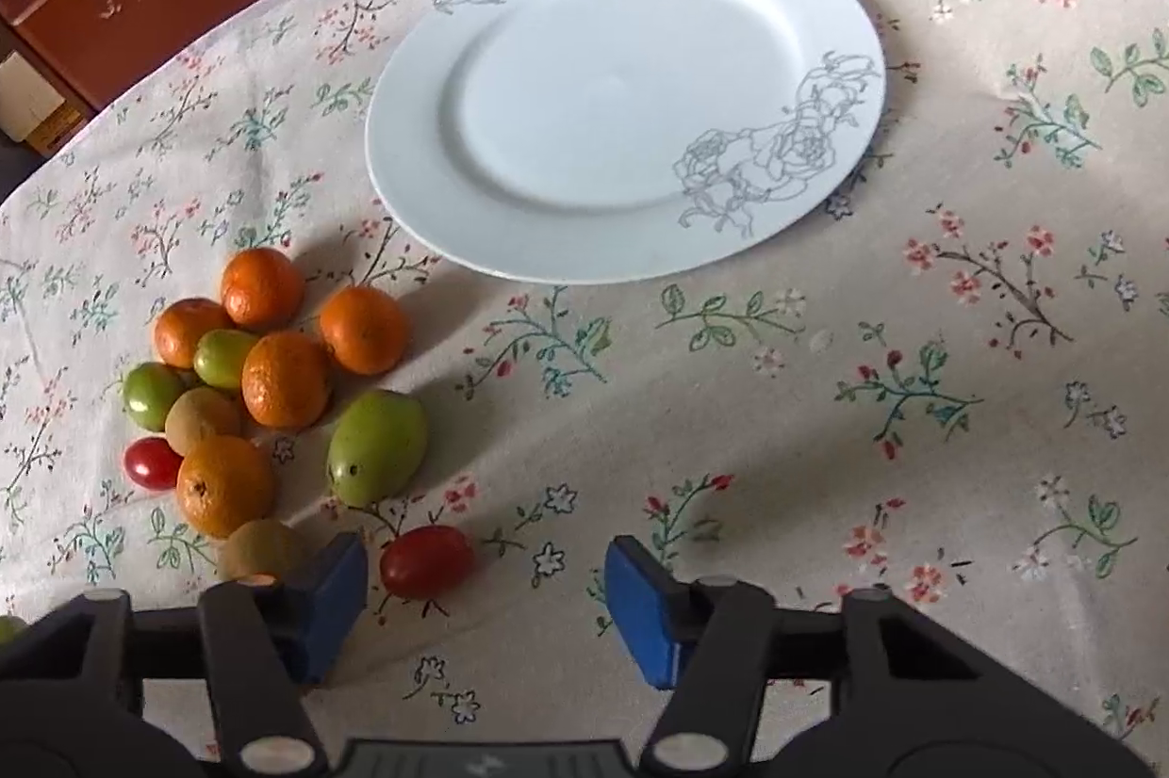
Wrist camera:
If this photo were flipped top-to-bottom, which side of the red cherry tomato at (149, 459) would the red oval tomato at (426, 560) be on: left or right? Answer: right
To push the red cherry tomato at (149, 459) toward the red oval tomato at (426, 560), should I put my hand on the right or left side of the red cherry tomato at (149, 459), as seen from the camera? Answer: left
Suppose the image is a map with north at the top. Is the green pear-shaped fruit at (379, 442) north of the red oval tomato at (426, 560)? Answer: yes
